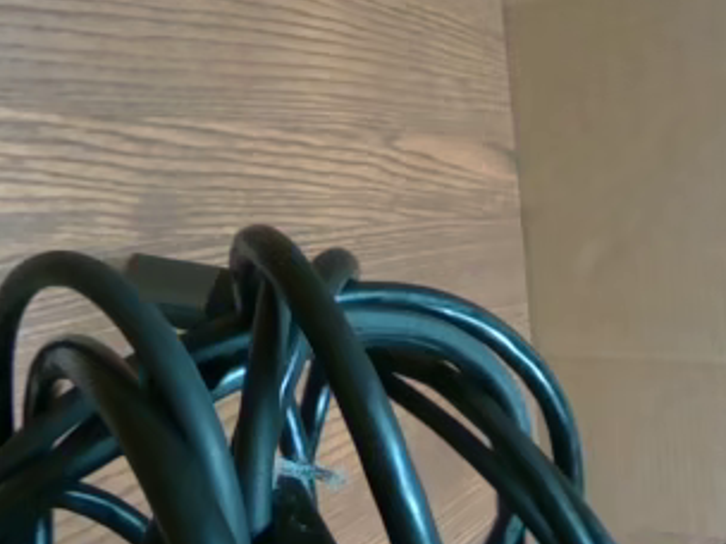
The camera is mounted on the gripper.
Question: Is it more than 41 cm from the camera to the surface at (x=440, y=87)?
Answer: yes

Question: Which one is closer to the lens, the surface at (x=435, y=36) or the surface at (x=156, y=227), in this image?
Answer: the surface at (x=156, y=227)

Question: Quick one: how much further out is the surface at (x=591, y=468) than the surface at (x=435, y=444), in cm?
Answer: 16.8 cm

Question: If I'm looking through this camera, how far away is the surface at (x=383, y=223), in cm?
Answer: 63.9 cm

